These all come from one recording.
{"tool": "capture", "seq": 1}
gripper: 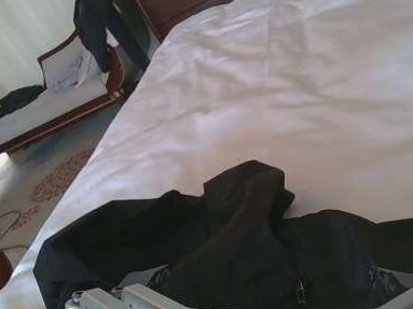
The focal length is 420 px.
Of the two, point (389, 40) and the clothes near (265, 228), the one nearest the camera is the clothes near (265, 228).
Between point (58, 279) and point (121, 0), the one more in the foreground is point (58, 279).
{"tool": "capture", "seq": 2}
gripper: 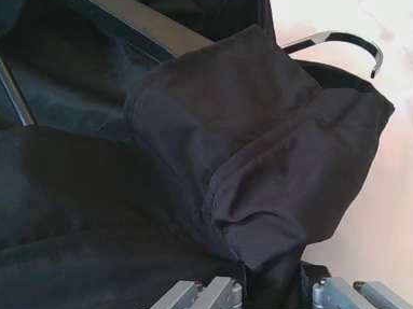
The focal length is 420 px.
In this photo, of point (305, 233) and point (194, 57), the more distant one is point (194, 57).
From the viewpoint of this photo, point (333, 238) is 0.29 metres away.
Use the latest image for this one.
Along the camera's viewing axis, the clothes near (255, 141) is 0.20 metres out.
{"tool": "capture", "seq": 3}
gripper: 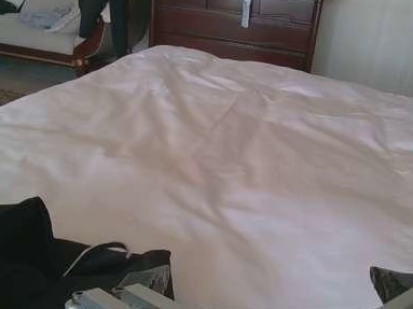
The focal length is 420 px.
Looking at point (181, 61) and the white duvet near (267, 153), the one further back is point (181, 61).
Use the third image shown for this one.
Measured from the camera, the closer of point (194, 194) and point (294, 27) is point (194, 194).
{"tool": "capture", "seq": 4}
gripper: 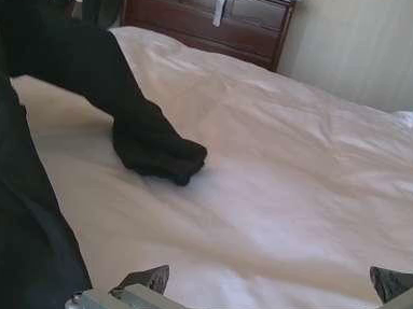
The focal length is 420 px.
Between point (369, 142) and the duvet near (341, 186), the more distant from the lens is point (369, 142).
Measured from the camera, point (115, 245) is 0.44 metres away.
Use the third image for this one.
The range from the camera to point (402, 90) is 3.21 metres.
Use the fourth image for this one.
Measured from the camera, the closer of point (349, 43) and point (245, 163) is point (245, 163).
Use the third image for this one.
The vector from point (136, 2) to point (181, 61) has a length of 1.72 metres.
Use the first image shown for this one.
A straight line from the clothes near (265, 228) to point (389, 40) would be 0.43 metres long.
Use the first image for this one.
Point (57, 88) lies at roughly 3.45 metres from the camera.
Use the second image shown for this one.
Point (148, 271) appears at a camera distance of 0.19 metres.
